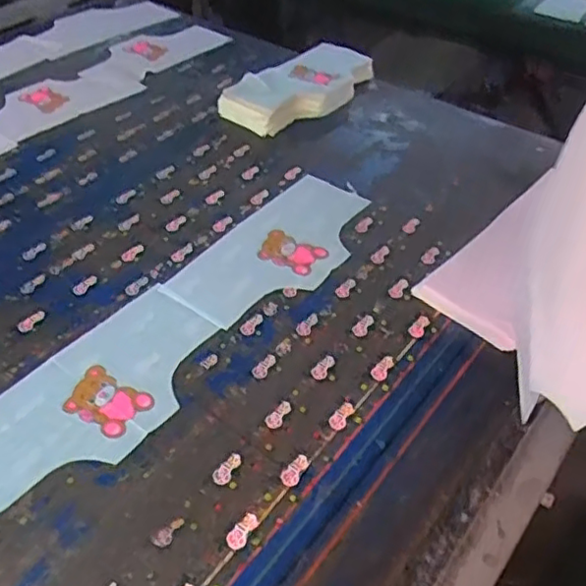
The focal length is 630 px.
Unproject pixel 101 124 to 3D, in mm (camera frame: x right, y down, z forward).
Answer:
(-325, -287, 1064)

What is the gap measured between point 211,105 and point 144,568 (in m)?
0.790

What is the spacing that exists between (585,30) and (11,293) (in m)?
1.478

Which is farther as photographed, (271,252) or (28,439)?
(271,252)

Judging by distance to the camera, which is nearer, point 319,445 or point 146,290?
point 319,445

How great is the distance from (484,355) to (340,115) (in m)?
0.547

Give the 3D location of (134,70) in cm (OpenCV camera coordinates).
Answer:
(-30.6, -42.9, 120.6)

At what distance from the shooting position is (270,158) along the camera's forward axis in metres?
0.970

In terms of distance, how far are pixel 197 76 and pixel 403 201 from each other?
0.541 m

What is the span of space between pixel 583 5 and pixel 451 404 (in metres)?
1.333

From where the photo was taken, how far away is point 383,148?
100.5 centimetres

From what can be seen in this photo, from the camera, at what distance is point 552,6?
1.605m

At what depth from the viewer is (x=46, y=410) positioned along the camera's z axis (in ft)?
2.086

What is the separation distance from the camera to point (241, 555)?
1.735 feet

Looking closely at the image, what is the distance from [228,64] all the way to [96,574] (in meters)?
0.983

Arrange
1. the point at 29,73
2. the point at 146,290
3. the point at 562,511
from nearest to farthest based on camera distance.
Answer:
the point at 146,290, the point at 29,73, the point at 562,511

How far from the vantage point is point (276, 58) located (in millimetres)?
1251

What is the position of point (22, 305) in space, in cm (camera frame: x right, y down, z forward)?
(-32.2, 1.5, 74.4)

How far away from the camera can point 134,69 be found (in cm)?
121.6

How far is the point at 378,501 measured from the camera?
57.4 centimetres

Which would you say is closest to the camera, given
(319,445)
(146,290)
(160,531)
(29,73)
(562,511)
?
(160,531)

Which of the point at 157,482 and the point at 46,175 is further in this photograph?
the point at 46,175

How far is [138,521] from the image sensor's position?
1.805 ft
